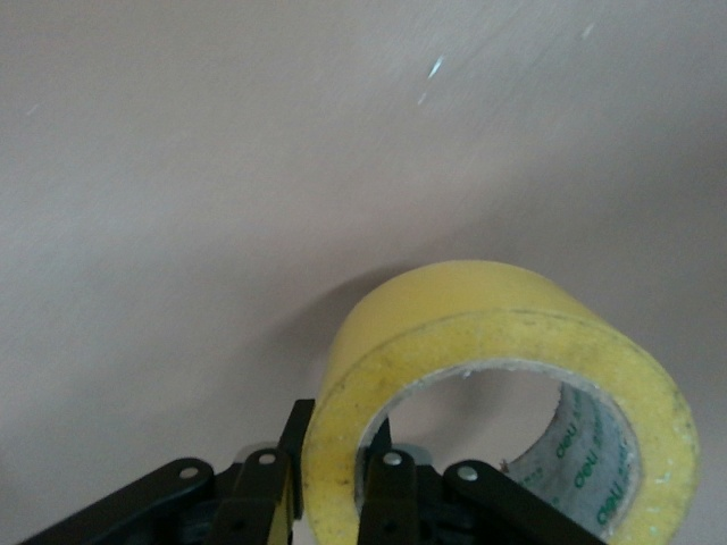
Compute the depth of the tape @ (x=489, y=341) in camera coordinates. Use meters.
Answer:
0.115 m
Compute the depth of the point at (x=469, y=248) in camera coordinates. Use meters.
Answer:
0.203 m
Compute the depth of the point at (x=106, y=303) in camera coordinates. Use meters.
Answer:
0.195 m
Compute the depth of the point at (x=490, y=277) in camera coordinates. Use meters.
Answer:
0.135 m
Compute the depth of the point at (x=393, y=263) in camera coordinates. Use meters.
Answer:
0.203 m
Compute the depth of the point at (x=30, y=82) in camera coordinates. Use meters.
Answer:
0.171 m
